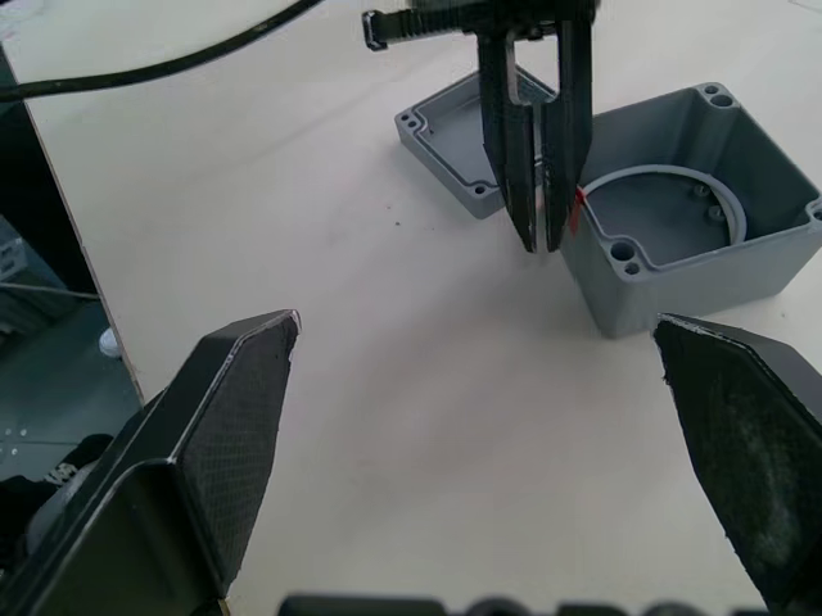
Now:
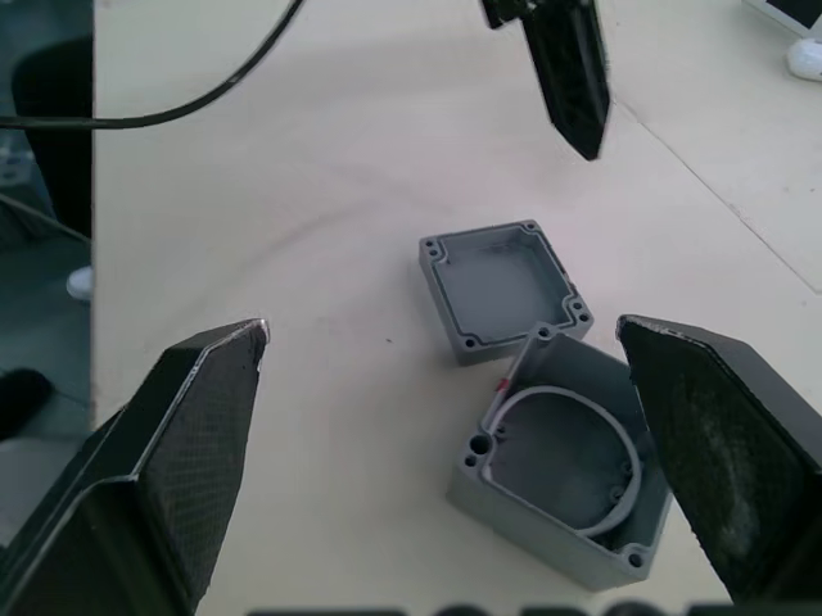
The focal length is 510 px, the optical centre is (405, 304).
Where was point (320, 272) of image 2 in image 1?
[307, 188]
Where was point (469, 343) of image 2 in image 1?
[479, 190]
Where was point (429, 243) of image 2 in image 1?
[405, 117]
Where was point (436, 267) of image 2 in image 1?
[420, 136]
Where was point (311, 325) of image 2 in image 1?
[317, 237]
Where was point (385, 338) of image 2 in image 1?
[394, 220]
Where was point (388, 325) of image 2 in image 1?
[392, 208]
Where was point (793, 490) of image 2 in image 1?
on the gripper
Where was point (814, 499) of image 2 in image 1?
on the gripper
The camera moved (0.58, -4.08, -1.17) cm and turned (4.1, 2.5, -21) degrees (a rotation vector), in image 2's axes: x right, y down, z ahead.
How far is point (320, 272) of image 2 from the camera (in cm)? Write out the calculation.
Match in image 1: (307, 188)
Lens distortion: small
Corrected for the turn = (307, 188) rotated by (-4.1, -2.5, 21) degrees = (327, 193)
Shift in y = 193 - 272 = -79 px
Pixels from centre = 193 - 304 = -111 px
Depth = (focal length * move down - pixels from centre * move ahead) / shift = (510 * (-4.08) - (-111) * (-1.17)) / (-79) = (-2080.8 - 129.87) / (-79) = -2210.67 / (-79) = 28.0 cm
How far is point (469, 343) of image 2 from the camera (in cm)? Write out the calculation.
Match in image 1: (479, 190)
Lens distortion: small
Corrected for the turn = (479, 190) rotated by (-4.1, -2.5, 21) degrees = (485, 257)
Shift in y = 257 - 343 = -86 px
Pixels from centre = 257 - 304 = -47 px
Depth = (focal length * move down - pixels from centre * move ahead) / shift = (510 * (-4.08) - (-47) * (-1.17)) / (-86) = (-2080.8 - 54.99) / (-86) = -2135.79 / (-86) = 24.8 cm
